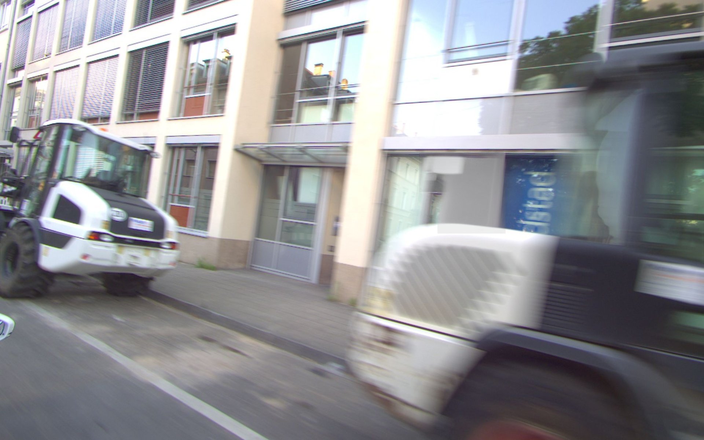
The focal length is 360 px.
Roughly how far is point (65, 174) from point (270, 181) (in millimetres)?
5958

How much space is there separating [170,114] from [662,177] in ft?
40.1

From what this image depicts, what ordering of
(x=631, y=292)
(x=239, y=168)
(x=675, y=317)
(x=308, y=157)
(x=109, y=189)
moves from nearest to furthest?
1. (x=675, y=317)
2. (x=631, y=292)
3. (x=109, y=189)
4. (x=308, y=157)
5. (x=239, y=168)

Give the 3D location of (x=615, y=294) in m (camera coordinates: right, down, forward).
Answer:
(1.22, 0.29, 1.69)

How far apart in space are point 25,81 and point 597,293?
24538mm

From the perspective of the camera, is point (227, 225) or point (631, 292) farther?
point (227, 225)

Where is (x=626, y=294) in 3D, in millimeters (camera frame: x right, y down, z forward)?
(1271, 289, 1682)

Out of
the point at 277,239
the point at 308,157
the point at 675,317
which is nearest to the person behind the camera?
the point at 675,317

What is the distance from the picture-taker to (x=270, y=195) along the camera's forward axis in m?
10.9

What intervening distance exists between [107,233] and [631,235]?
549 centimetres

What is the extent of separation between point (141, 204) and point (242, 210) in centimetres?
431

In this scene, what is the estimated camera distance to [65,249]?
180 inches

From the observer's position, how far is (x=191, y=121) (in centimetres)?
1042

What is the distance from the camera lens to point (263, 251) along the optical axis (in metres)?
10.2

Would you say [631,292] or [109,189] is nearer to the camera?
[631,292]

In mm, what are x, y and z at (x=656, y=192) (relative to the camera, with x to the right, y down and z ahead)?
(1451, -173, 1732)

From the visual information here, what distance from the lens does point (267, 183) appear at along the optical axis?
1066cm

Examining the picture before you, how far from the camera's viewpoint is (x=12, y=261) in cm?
502

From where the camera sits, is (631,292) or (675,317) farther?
(631,292)

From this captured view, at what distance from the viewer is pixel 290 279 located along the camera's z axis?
938 cm

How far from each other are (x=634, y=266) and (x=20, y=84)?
25821mm

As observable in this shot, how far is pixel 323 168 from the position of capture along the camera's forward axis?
9287 millimetres

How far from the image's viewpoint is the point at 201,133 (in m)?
10.2
